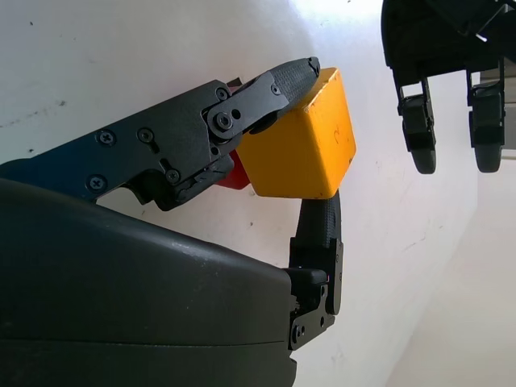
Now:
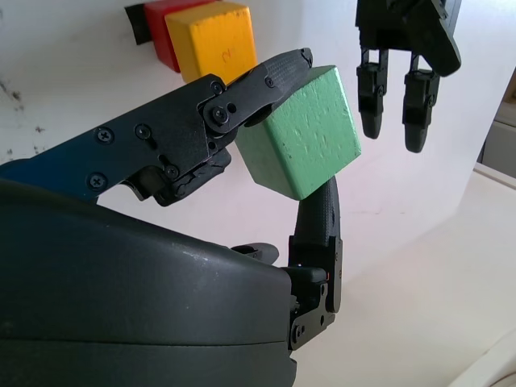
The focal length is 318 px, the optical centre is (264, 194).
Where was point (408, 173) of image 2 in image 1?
[433, 188]
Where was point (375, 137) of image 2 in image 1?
[431, 172]
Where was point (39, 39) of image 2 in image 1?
hidden
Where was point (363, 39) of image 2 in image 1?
[398, 77]
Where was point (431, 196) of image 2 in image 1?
[454, 199]
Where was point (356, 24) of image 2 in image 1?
[387, 64]
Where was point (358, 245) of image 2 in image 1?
[415, 281]
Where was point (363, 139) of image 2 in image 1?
[393, 174]
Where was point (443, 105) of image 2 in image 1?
[440, 111]
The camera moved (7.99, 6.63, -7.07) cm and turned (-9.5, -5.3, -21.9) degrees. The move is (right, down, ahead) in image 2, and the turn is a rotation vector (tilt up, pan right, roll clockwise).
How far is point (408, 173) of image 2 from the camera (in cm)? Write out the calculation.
In image 1: (433, 188)
Lens distortion: small
Without the rotation = (433, 188) rotated by (9.5, 5.3, 21.9) degrees = (472, 208)
Disparity in x = 472 - 408 = 64 px
Pixels from centre = 472 - 264 = 208 px
Depth = (focal length * move right - pixels from centre * move ahead) / disparity = (318 * 7.99 - 208 * (-7.07)) / 64 = (2540.82 - (-1470.56)) / 64 = 4011.38 / 64 = 62.7 cm
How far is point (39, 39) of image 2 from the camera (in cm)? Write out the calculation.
In image 1: hidden, so can't triangulate
Depth by eye ≈ 23.8 cm
